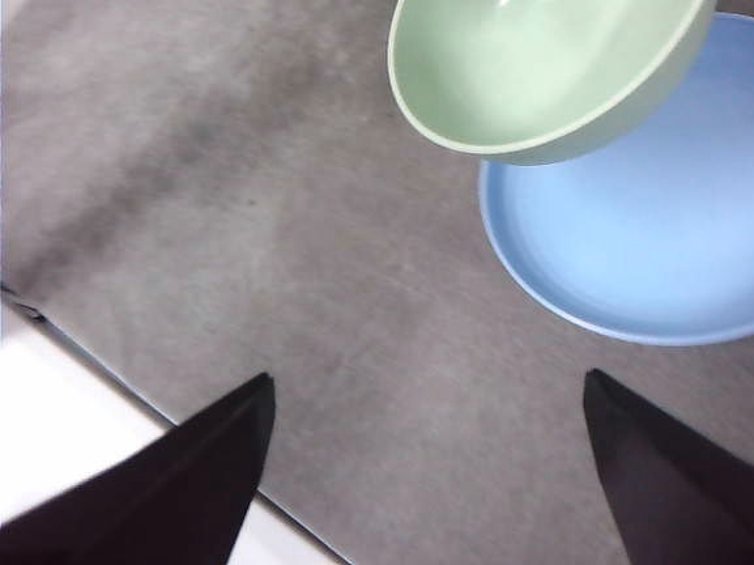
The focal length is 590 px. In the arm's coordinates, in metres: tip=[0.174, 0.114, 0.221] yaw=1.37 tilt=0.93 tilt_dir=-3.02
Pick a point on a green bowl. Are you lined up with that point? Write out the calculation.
Green bowl: at (549, 43)
Spot straight below the gripper: (586, 492)
Error right in the picture ≈ 0.022 m, ignoring height (the point only appears left of the landing spot because of the viewpoint)
Error up in the picture ≈ 0.187 m
Picture right, in the arm's axes = (cos(yaw), sin(yaw)) = (cos(1.37), sin(1.37)) = (0.199, 0.980)
Picture up, in the arm's axes = (-sin(yaw), cos(yaw)) = (-0.980, 0.199)
Move = error right * picture right + error up * picture up = 0.022 * (0.199, 0.980) + 0.187 * (-0.980, 0.199) = (-0.179, 0.059) m
Goal = tip + move = (0.174, 0.114) + (-0.179, 0.059) = (-0.005, 0.173) m
Length of the move = sqrt((-0.179)^2 + 0.059^2) = 0.188 m
Lined up (within 0.02 m)? 0.188 >= 0.02, so no
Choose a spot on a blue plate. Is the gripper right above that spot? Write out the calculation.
Blue plate: at (680, 212)
Spot straight below the gripper: (586, 492)
Error right in the picture ≈ 0.069 m
Error up in the picture ≈ 0.139 m
Picture right, in the arm's axes = (cos(yaw), sin(yaw)) = (cos(1.37), sin(1.37)) = (0.199, 0.980)
Picture up, in the arm's axes = (-sin(yaw), cos(yaw)) = (-0.980, 0.199)
Move = error right * picture right + error up * picture up = 0.069 * (0.199, 0.980) + 0.139 * (-0.980, 0.199) = (-0.122, 0.095) m
Goal = tip + move = (0.174, 0.114) + (-0.122, 0.095) = (0.052, 0.209) m
Length of the move = sqrt((-0.122)^2 + 0.095^2) = 0.155 m
Lined up (within 0.02 m)? 0.155 >= 0.02, so no
